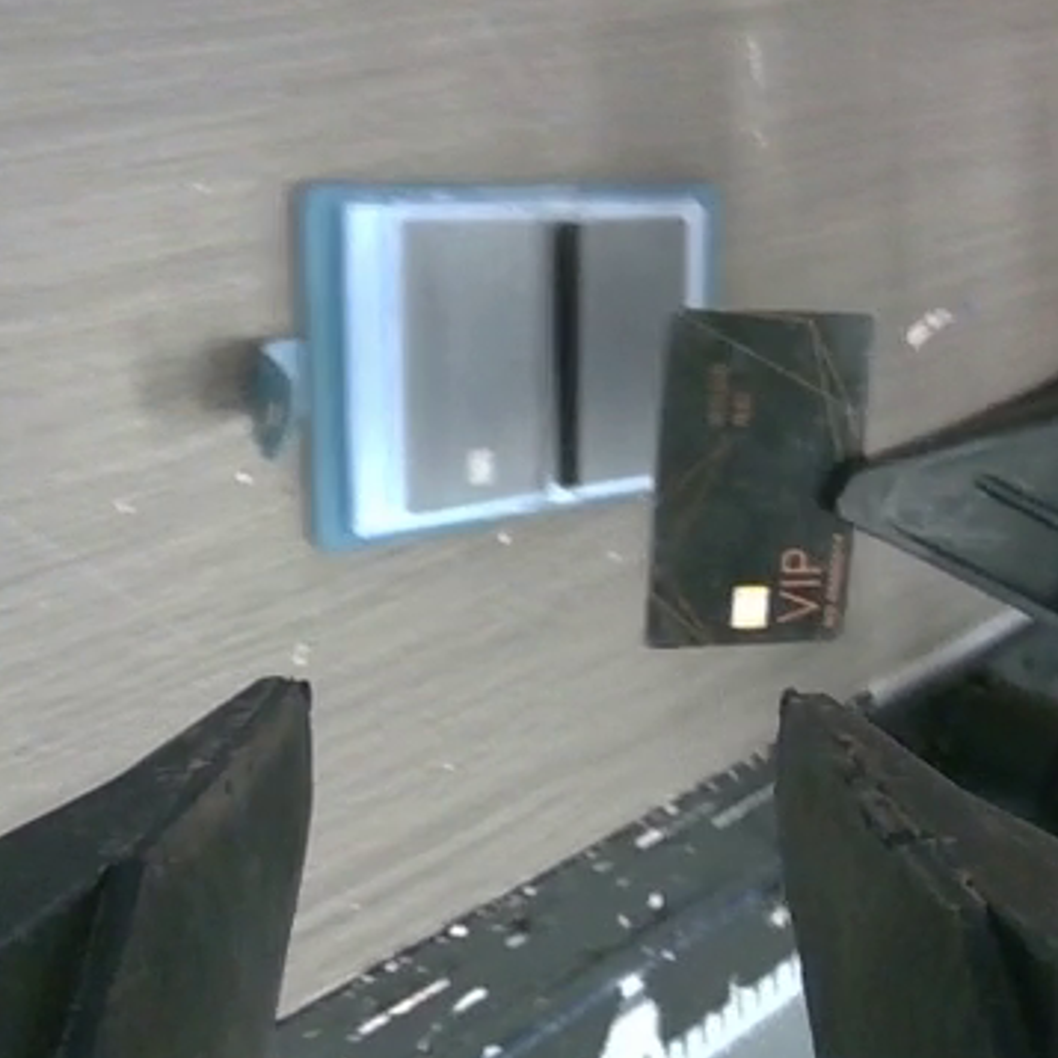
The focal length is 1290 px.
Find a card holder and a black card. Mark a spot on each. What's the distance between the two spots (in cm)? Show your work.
Card holder: at (327, 386), depth ≈ 36.0 cm
Black card: at (751, 481), depth ≈ 31.0 cm
Difference in the image plane ≈ 11.5 cm
Depth difference = 36.0 - 31.0 = 5.0 cm
Total distance = √(difference in the image plane² + depth difference²) = √(11.5² + 5.0²) = 12.5 cm
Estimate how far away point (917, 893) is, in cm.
8.7
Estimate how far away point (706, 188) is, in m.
0.44
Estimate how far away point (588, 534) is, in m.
0.44
